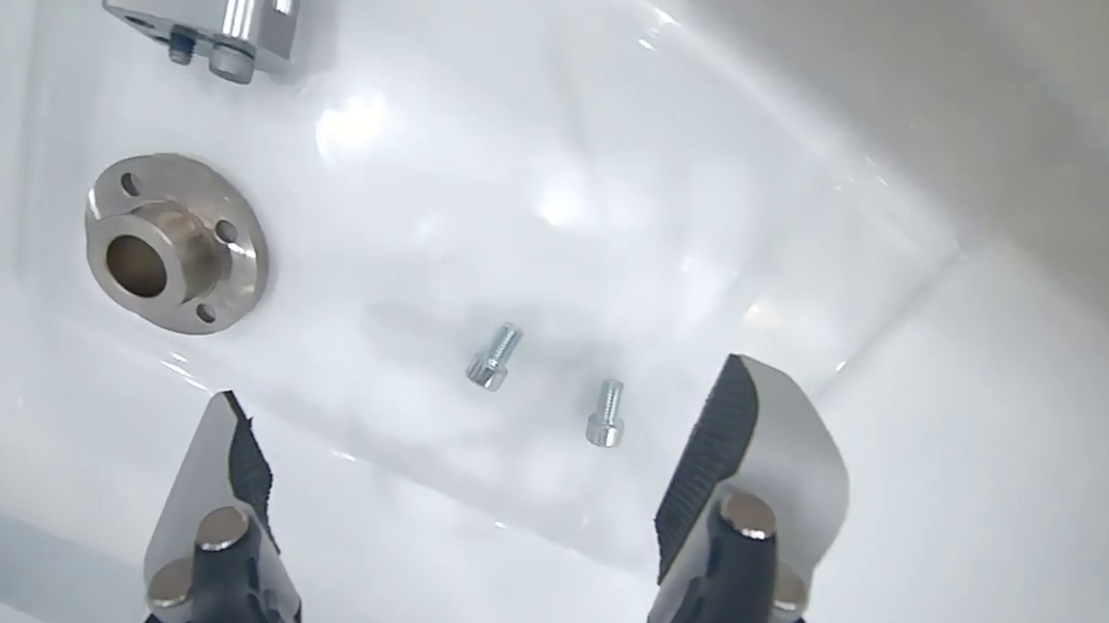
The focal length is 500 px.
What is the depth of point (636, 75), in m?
0.136
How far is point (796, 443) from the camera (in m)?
0.086
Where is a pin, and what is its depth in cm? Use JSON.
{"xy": [222, 12], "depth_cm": 11.4}
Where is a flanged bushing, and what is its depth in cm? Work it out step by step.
Location: (176, 241)
Endpoints: (86, 244), (265, 244)
Apparent size = 265 − 86 = 179 px
True size ≈ 5.0 cm
Distance from the camera = focal length × true size ÷ apparent size = 500 × 5.0 ÷ 179 = 14.0 cm
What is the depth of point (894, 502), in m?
0.201
